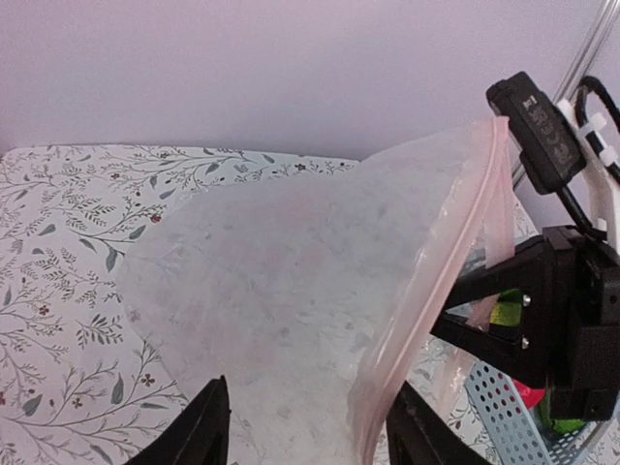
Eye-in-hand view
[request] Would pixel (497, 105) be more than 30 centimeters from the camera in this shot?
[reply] nope
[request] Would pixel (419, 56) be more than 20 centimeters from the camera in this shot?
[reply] yep
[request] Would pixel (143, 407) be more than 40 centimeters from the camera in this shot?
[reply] nope
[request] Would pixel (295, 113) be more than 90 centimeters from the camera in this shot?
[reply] nope
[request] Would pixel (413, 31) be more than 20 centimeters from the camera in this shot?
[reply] yep
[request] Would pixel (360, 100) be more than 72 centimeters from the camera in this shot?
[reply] nope
